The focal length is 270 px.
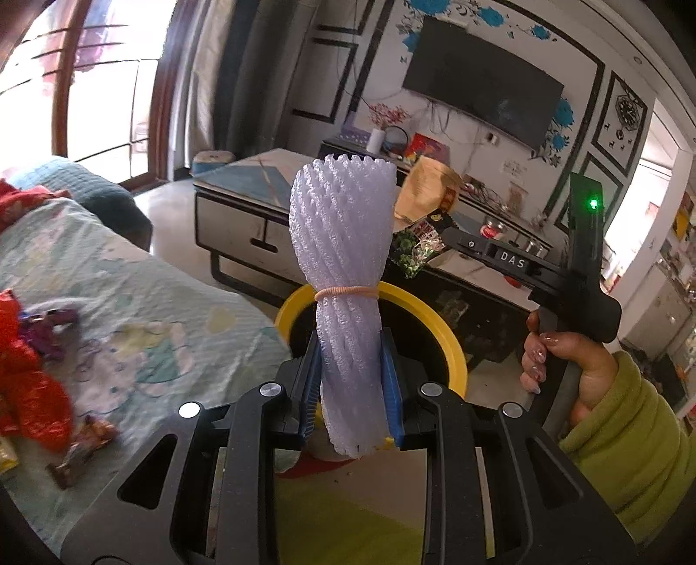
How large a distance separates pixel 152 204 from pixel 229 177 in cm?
103.1

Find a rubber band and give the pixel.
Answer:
(346,290)

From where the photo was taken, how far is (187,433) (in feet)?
0.17

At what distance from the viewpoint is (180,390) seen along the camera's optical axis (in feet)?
0.54

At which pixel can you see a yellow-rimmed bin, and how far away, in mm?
(453,347), 377 mm

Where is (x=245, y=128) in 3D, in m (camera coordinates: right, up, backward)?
(-0.861, 1.250, -1.893)

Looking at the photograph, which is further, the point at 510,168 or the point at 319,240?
the point at 510,168

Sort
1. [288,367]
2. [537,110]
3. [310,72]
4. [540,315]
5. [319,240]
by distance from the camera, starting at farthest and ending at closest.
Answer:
[310,72]
[537,110]
[540,315]
[319,240]
[288,367]

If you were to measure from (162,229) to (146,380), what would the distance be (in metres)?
1.43

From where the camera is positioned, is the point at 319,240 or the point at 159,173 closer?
the point at 319,240

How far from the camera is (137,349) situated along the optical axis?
172mm

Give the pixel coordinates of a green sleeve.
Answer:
(630, 435)

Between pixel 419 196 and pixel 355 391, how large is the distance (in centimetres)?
82.4

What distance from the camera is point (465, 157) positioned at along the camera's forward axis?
6.301ft

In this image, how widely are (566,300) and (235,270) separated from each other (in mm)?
1118

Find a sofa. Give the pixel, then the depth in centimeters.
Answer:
[143,313], 20.2 centimeters

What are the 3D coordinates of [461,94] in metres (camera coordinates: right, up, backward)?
(0.885, 1.431, -1.603)

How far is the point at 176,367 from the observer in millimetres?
177

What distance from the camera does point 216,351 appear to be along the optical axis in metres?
0.20

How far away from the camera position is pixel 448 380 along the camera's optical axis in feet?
1.14

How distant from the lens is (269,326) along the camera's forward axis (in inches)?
10.15
